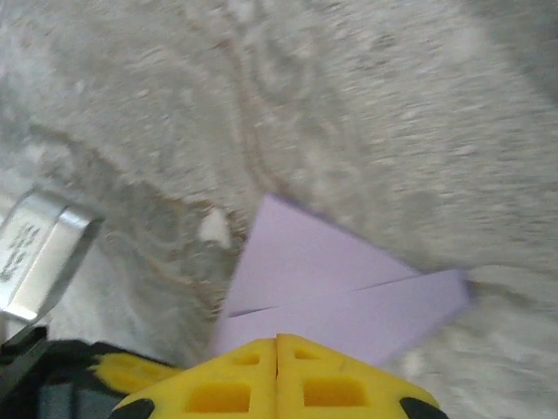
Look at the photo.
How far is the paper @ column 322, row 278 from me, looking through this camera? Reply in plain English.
Close to 15 centimeters.

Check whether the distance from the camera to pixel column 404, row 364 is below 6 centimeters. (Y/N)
N.

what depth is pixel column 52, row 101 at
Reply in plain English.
31 centimeters from the camera.

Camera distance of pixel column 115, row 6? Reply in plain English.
26 centimeters, roughly.

